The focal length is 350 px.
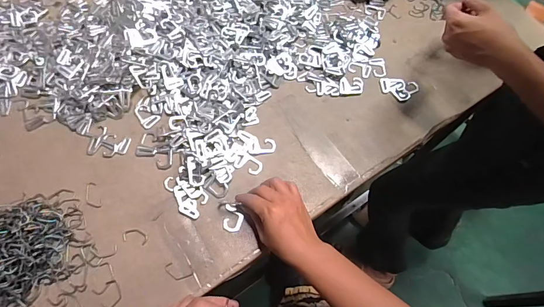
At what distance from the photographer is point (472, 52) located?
44.9 centimetres

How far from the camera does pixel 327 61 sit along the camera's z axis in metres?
0.629

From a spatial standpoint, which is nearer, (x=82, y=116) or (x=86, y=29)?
(x=82, y=116)

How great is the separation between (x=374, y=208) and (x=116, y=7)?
77.9 centimetres

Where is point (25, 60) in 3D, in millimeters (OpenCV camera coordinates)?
(-414, -157, 586)

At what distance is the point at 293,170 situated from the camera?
541 millimetres

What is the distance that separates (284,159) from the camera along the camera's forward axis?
551 millimetres

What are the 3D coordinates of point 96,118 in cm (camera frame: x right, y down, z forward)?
(-27.7, -5.5, 55.2)

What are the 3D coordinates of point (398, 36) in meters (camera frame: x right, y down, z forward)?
(0.246, -0.229, 0.681)

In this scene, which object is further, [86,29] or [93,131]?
[86,29]

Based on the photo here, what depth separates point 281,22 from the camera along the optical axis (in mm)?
641

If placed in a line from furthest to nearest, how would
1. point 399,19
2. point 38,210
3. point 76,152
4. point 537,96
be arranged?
point 399,19 → point 76,152 → point 38,210 → point 537,96

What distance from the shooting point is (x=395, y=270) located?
1.132 meters

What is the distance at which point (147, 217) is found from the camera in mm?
493

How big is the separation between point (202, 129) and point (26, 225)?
0.265 metres

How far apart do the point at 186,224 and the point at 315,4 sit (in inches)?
19.07

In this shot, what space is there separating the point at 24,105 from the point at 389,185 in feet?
2.600

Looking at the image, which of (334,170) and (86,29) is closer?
(334,170)

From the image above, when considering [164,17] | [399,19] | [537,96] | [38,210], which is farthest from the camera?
[399,19]

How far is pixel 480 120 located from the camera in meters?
0.627

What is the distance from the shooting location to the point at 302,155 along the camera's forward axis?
55.6cm

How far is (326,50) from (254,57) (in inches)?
5.50

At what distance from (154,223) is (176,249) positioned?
0.050 meters
